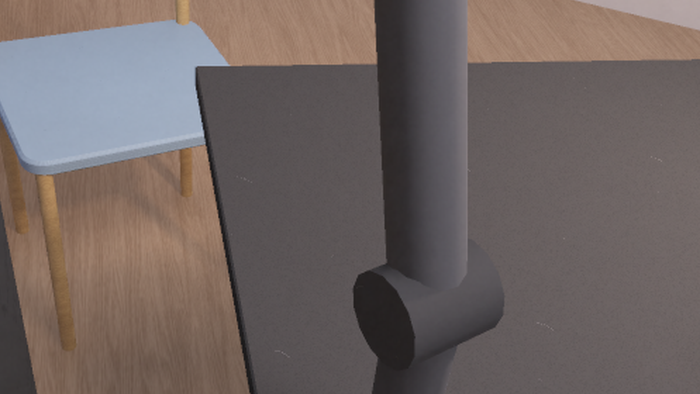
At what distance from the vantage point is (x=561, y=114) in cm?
107.3

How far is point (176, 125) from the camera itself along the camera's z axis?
1.654 meters

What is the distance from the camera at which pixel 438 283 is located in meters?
0.496

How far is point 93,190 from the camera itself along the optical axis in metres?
2.214

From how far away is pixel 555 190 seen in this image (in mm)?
951

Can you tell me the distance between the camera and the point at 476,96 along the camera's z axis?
1086 millimetres

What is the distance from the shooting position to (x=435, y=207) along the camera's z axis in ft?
1.563
